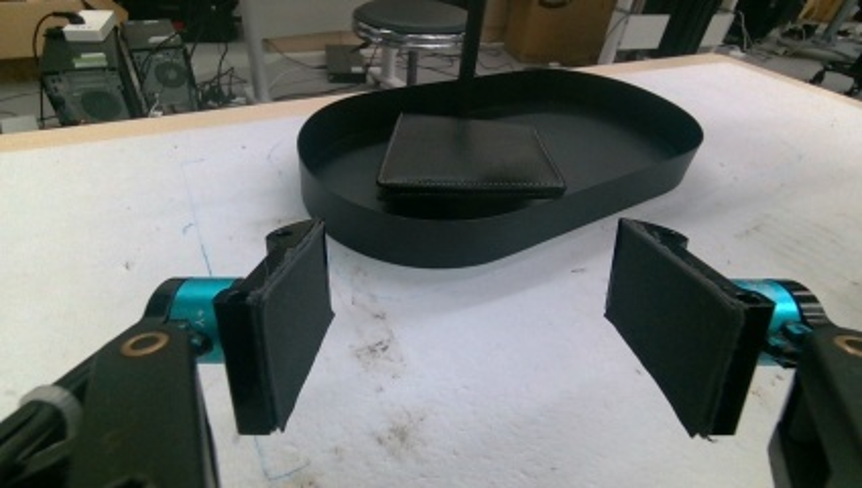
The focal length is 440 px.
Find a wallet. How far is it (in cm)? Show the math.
Location: (468, 155)
Edges: (387, 151), (553, 164)
Size in the image = √((553 - 387)² + (164 - 151)²) = 167 px
Physical size ≈ 9.6 cm
Depth = focal length · physical size / size in the image = 440 · 9.6 / 167 = 25.3 cm
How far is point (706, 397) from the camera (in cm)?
7.4
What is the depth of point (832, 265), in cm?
25.5
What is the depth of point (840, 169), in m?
0.355
